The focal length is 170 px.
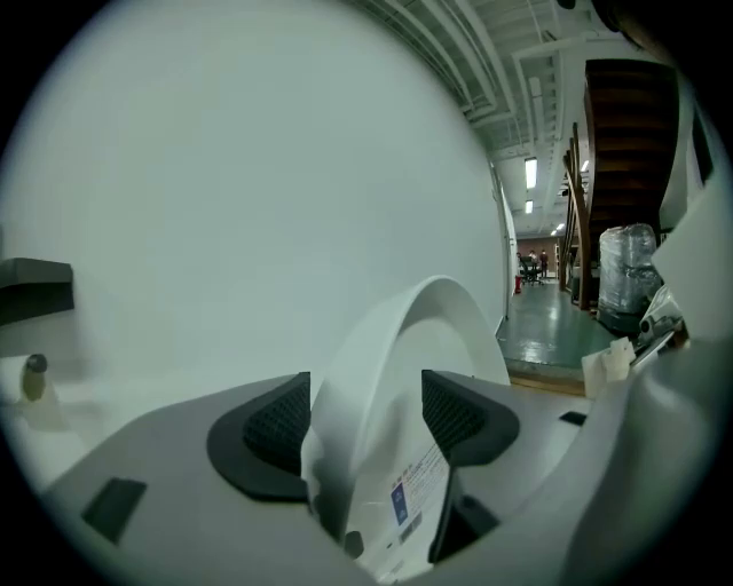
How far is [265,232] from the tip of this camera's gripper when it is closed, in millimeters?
157

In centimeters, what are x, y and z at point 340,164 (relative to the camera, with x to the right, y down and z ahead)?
(-3.6, -16.8, 19.7)

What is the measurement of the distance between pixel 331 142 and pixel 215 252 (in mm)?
199

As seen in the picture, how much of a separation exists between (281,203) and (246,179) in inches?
1.71

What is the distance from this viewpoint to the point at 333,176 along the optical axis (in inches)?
7.51

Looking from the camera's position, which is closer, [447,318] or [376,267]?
[447,318]

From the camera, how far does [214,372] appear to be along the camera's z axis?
113mm

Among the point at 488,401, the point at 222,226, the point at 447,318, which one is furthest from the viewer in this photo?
the point at 447,318

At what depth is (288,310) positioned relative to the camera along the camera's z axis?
159mm

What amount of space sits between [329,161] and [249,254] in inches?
5.99

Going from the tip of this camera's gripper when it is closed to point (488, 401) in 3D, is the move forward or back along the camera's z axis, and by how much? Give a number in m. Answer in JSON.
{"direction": "back", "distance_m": 0.063}

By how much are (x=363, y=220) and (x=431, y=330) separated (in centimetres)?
16.2

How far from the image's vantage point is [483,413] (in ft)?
0.143

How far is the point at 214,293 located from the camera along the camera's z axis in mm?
119

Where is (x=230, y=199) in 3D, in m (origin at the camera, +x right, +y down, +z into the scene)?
(-0.128, -0.085, 0.124)

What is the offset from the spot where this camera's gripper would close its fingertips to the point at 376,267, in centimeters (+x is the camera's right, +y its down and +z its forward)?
(0.3, -8.6, 11.9)

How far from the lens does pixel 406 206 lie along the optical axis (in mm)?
273

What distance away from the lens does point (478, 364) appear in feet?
0.779

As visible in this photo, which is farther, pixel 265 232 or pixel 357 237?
pixel 357 237

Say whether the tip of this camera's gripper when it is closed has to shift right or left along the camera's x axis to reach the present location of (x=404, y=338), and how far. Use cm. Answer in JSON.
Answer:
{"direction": "right", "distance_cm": 2.7}

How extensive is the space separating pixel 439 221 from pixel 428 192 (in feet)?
0.211

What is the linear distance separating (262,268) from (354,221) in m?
0.123

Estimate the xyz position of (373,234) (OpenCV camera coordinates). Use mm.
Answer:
(8, -78, 228)

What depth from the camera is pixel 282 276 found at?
0.513ft

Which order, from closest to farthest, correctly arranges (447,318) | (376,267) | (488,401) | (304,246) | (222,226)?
(488,401) → (222,226) → (304,246) → (447,318) → (376,267)

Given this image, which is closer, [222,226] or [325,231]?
[222,226]

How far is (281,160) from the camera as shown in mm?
151
